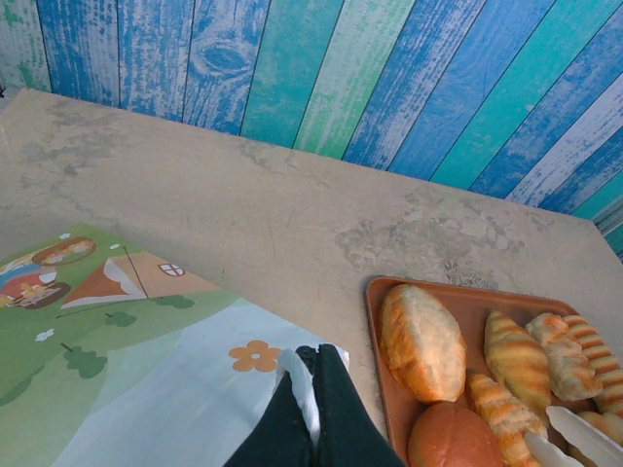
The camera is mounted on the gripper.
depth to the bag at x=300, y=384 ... 72 mm
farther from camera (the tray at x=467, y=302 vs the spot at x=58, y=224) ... the tray at x=467, y=302
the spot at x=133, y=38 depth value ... 525 mm
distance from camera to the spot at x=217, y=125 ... 635 mm
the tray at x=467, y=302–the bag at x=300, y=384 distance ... 533 mm
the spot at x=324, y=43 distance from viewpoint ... 550 mm
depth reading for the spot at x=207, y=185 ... 535 mm
